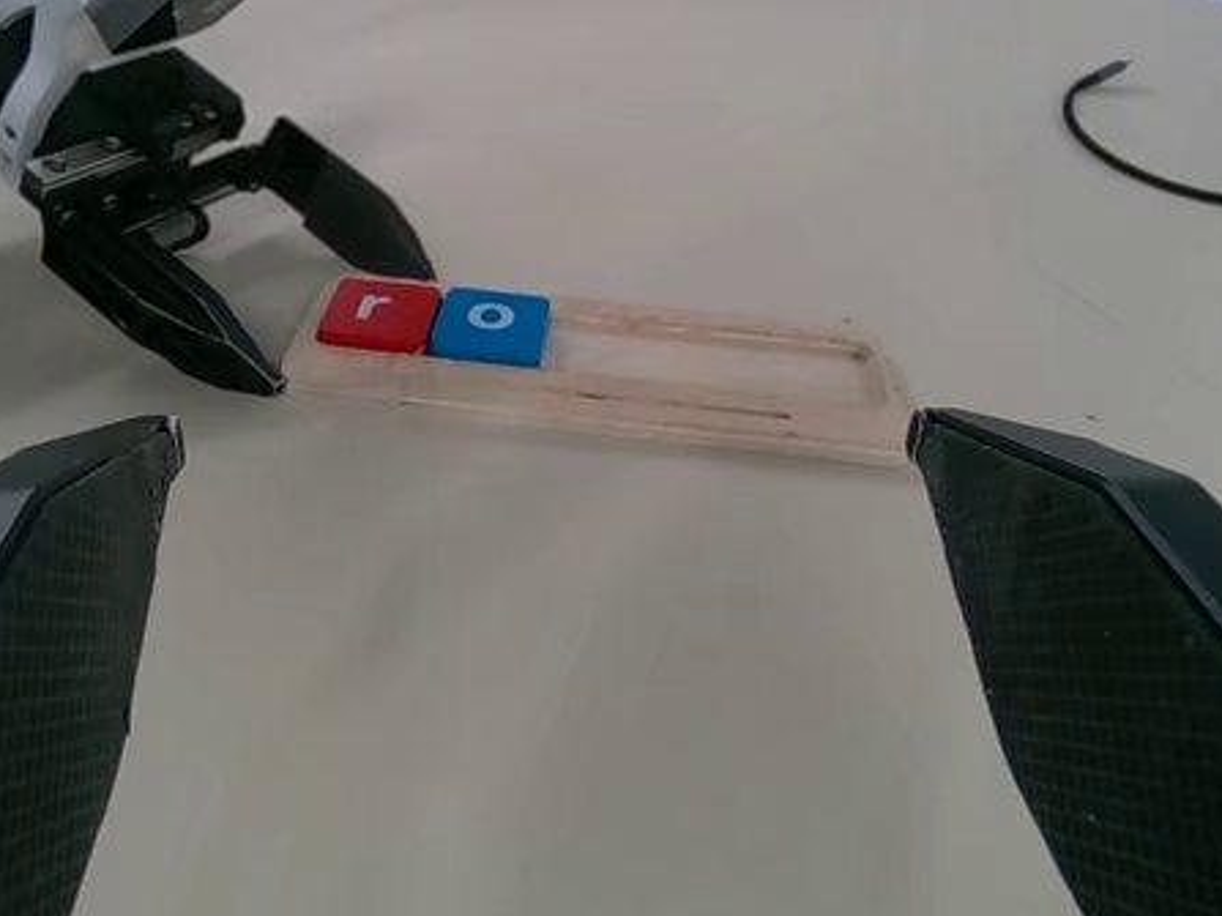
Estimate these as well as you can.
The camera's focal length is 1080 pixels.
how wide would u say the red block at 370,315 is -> Roughly 0.034 m
